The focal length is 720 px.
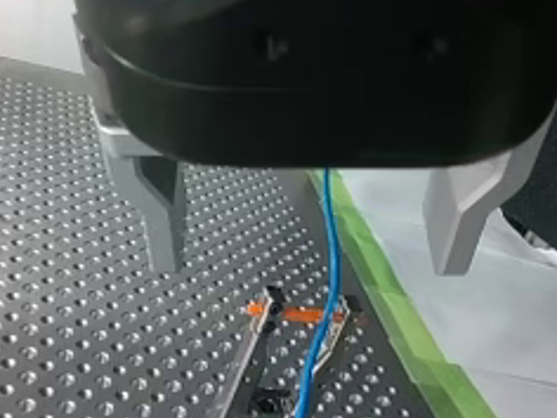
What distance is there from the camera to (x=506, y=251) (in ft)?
2.68

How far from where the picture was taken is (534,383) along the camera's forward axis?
546mm

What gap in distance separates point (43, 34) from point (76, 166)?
622 millimetres

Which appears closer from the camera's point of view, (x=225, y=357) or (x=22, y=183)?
(x=225, y=357)

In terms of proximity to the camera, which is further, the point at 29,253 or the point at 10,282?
the point at 29,253

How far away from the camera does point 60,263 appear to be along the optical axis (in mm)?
477

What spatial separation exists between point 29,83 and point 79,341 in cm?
40.5

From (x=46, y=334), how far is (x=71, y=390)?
4.7 cm

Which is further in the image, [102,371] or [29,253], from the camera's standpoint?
[29,253]

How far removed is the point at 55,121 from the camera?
2.210ft

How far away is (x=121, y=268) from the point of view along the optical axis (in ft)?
1.62

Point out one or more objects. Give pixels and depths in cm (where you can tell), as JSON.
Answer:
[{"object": "orange-tipped clip", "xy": [296, 315], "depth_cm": 21.8}, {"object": "thin blue cable", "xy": [333, 270]}]

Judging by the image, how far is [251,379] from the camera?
22.1 cm

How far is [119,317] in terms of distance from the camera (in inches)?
17.59

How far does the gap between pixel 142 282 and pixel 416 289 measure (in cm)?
24.9

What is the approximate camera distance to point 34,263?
46.8 centimetres

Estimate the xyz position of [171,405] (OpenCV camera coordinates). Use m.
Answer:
(-0.060, 0.109, 0.395)

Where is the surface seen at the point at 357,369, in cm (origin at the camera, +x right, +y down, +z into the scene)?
(5.3, 10.8, 48.1)
